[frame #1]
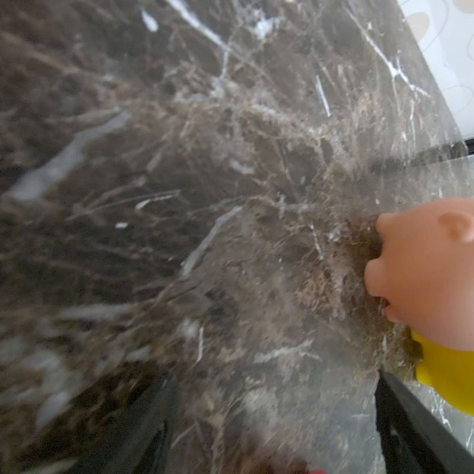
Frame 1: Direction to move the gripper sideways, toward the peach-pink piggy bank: right.
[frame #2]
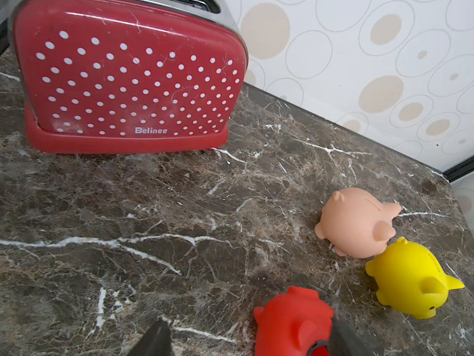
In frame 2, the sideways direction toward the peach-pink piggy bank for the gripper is right.
